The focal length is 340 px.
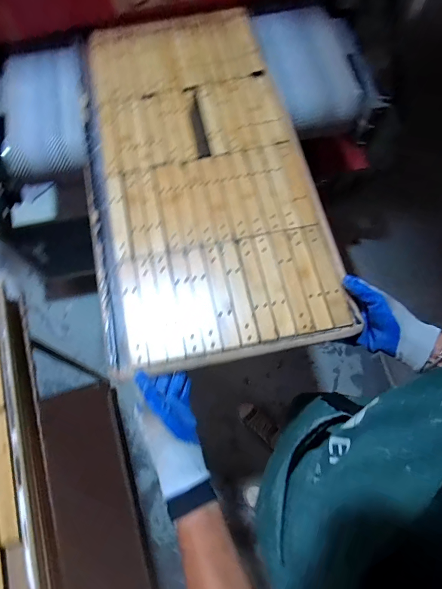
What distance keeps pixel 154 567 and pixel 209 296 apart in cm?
101.9

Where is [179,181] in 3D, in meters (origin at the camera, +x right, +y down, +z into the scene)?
(-0.080, -0.211, 0.650)

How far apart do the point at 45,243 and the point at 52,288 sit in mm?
317

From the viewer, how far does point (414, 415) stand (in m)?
0.289

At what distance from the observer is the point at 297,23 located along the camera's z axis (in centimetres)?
81.4

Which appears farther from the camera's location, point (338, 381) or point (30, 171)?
point (338, 381)

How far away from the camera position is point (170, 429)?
41.7 centimetres

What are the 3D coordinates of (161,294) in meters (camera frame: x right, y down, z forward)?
(-0.100, 0.001, 0.568)

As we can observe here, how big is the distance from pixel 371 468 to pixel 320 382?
4.050 feet

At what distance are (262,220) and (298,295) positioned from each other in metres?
0.150

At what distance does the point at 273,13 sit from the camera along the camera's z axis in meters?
0.825

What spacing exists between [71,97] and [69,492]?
146.8 cm

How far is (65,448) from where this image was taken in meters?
1.519

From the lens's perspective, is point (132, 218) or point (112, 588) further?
point (112, 588)

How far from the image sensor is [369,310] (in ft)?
1.737

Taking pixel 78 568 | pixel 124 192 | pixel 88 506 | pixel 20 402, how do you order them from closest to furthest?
pixel 20 402 < pixel 124 192 < pixel 78 568 < pixel 88 506

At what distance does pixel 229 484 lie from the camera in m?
1.250

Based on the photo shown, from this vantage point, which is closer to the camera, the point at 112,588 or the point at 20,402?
the point at 20,402

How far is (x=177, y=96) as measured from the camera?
2.379 ft

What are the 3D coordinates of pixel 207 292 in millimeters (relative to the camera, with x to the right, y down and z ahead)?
(-25, -3, 566)

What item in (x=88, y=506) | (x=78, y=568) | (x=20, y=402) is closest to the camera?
(x=20, y=402)

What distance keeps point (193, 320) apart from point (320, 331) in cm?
19.9

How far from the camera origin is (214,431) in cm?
130.5
